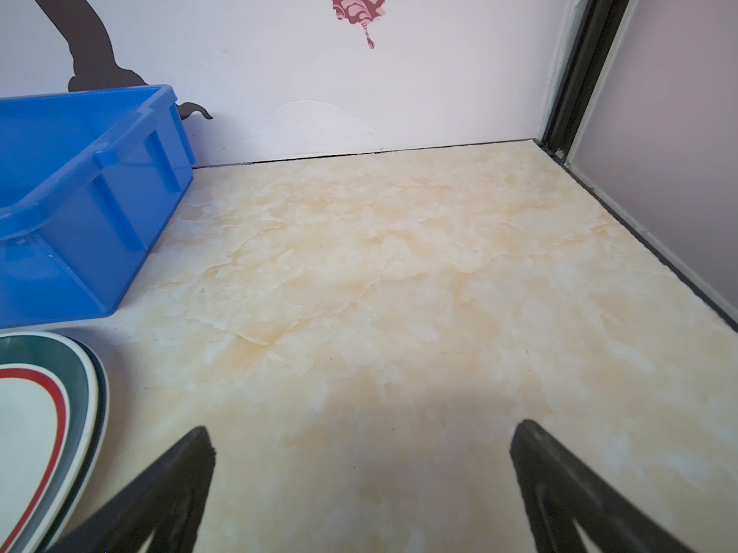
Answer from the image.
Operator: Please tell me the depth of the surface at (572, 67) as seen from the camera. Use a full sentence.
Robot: The estimated depth of the surface at (572, 67) from the camera is 384mm.
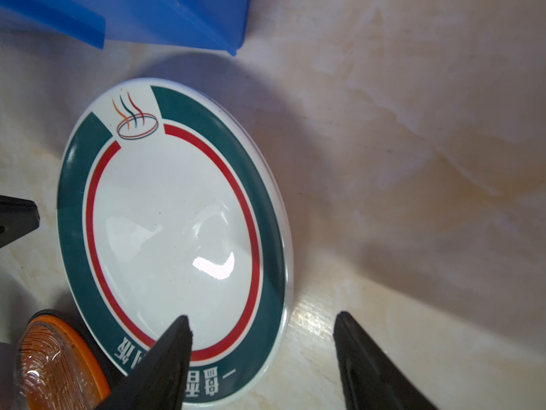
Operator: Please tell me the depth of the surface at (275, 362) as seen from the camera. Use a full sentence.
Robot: The estimated depth of the surface at (275, 362) from the camera is 143mm.
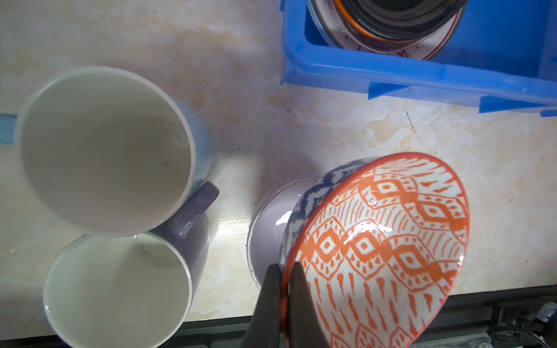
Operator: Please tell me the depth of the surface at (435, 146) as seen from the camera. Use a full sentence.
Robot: The estimated depth of the surface at (435, 146) from the camera is 249mm.
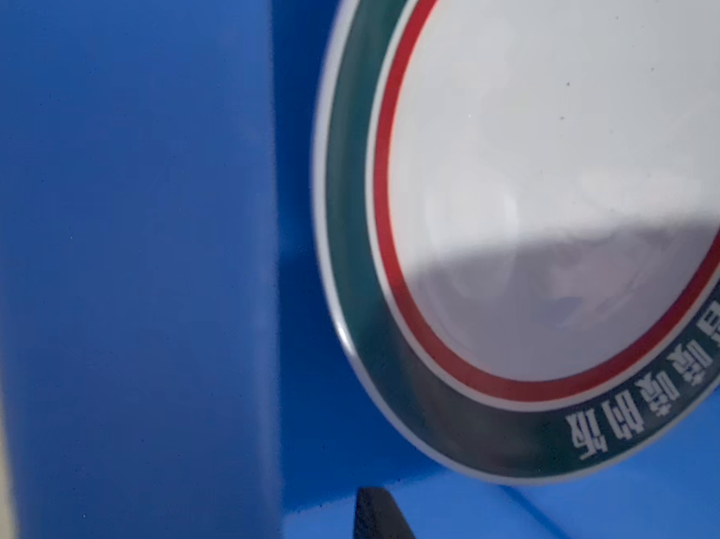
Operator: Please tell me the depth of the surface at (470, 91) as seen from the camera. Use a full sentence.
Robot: The estimated depth of the surface at (470, 91) from the camera is 139mm.
